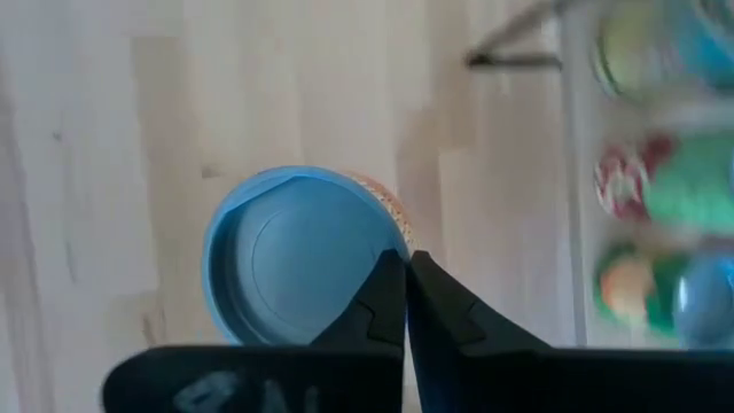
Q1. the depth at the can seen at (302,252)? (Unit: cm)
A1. I'd say 12.0 centimeters.

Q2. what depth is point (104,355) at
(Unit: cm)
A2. Somewhere near 33.4 centimeters.

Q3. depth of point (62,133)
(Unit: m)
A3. I'd estimate 0.318 meters.

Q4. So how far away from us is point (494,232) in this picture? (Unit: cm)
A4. About 41.8 centimeters from the camera.

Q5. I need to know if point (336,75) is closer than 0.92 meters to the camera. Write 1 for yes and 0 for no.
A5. 1

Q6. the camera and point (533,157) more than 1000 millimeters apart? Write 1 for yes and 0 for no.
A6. 0

